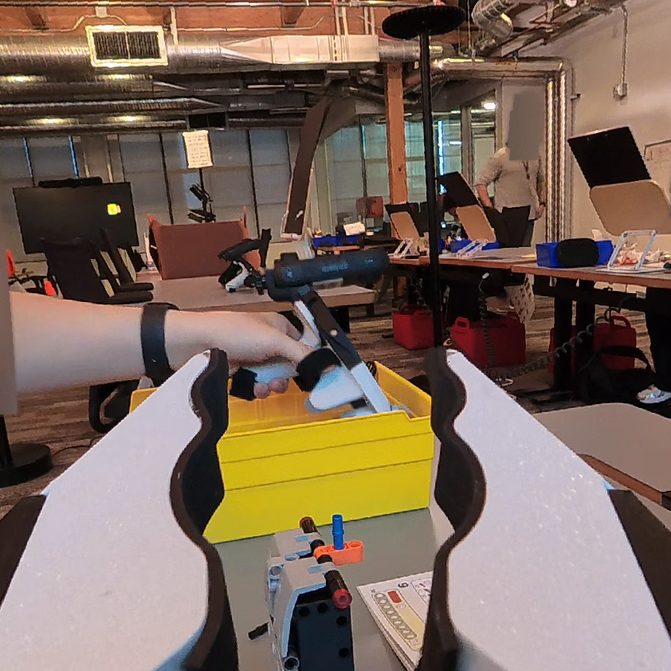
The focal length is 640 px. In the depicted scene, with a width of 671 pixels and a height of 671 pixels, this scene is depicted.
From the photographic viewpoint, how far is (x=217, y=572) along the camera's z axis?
77 mm

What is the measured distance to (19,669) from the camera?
0.212 feet

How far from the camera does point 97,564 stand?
3.07 inches

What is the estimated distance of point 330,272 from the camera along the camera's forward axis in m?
0.626

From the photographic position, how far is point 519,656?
0.066 meters

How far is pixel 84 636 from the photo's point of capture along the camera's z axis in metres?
0.068

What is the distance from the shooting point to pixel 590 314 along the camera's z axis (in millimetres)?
3226

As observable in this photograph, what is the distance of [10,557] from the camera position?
79mm
